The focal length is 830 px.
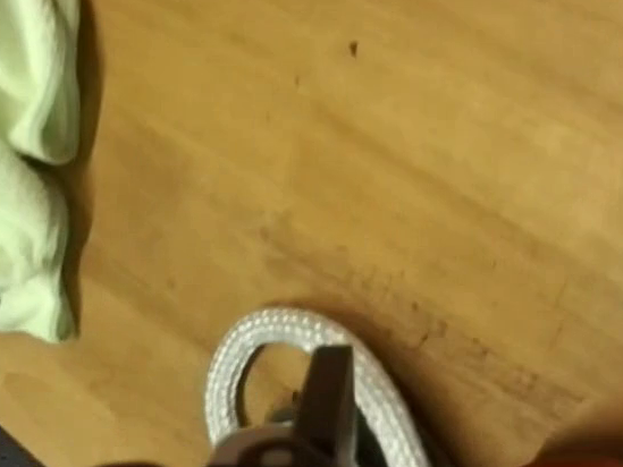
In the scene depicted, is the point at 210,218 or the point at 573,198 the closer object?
the point at 573,198

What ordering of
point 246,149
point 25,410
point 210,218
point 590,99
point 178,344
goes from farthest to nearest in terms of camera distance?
point 25,410 → point 178,344 → point 210,218 → point 246,149 → point 590,99

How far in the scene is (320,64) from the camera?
0.297 metres

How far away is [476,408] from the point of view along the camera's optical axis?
0.287m

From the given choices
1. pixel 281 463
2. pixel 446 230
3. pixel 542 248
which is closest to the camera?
pixel 281 463

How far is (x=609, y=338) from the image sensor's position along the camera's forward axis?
9.79 inches

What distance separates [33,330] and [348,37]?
238 millimetres

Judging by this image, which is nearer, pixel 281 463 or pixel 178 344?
pixel 281 463

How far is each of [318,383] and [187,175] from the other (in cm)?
22.3

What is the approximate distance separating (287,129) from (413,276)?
0.238 feet

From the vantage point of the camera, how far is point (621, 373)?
0.249m

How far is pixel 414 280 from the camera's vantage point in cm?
29.1

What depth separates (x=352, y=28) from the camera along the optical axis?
0.285 metres

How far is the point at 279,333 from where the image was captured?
324mm

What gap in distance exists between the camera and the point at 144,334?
0.396m

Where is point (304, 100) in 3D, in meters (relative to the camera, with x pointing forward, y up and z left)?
(0.305, 0.048, 0.002)

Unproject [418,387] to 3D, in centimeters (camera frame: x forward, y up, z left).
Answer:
(30.1, -5.6, -3.9)

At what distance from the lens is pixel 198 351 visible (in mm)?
376

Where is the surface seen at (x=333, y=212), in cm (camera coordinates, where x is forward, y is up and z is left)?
(30.9, 0.8, -0.8)

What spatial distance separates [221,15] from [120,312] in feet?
0.507

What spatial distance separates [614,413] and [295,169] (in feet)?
0.472

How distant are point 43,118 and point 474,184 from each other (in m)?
0.188

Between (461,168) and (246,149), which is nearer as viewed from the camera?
(461,168)
